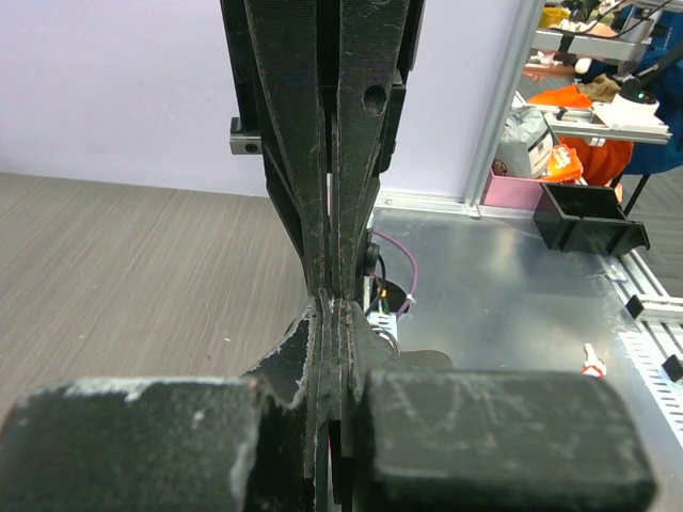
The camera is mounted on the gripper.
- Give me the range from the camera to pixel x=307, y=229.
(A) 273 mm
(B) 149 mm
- B
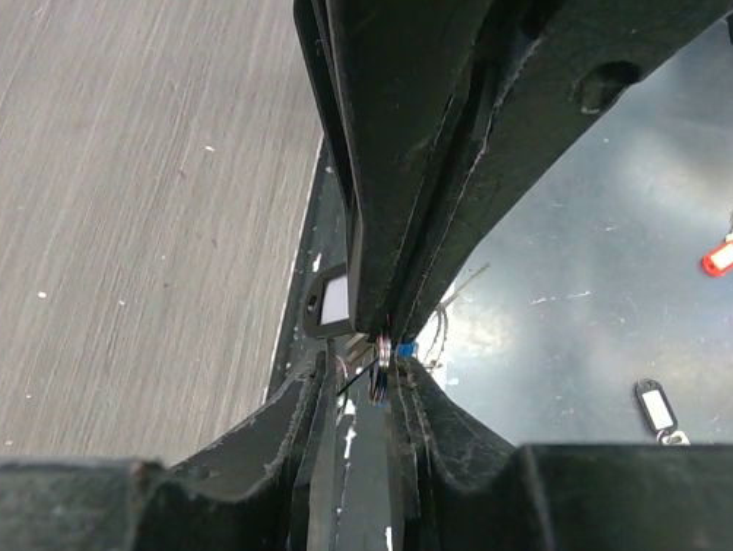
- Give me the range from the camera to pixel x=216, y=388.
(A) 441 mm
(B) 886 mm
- A
